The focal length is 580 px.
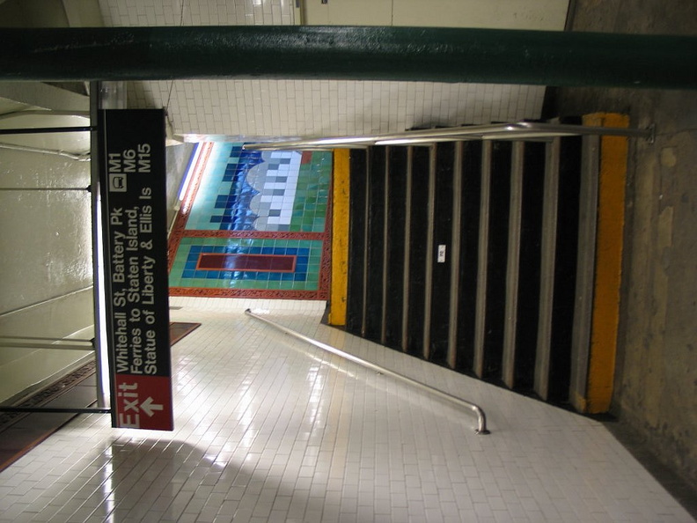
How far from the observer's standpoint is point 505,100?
16.9 ft

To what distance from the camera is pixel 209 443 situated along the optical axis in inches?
144

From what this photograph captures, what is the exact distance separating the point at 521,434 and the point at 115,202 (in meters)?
2.95

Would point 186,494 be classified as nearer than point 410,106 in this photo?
Yes

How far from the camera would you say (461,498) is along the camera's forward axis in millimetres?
3033

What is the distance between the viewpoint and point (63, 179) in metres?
4.95

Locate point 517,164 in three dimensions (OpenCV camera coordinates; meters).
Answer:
(1.36, -0.78, 4.66)

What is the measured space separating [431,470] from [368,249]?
3.18 meters

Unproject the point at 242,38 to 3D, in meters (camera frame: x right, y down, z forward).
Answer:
(-0.42, -0.89, 2.31)

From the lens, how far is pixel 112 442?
12.1 ft

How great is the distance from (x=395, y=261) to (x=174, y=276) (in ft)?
12.0

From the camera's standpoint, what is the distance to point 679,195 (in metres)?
3.31

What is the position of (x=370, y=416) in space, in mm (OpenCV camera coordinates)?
(160, 1110, 4137)

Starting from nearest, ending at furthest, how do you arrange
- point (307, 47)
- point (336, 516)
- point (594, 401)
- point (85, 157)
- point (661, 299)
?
point (307, 47) → point (336, 516) → point (661, 299) → point (594, 401) → point (85, 157)

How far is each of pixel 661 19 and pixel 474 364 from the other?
119 inches

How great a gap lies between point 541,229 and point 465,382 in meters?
1.43

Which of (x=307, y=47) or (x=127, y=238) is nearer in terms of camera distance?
(x=307, y=47)

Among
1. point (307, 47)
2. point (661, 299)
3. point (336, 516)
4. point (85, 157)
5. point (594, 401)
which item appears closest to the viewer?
point (307, 47)

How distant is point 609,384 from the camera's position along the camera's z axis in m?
4.15

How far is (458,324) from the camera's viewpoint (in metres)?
5.27

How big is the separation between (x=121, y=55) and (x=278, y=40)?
2.13 ft

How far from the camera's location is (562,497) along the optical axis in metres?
3.05
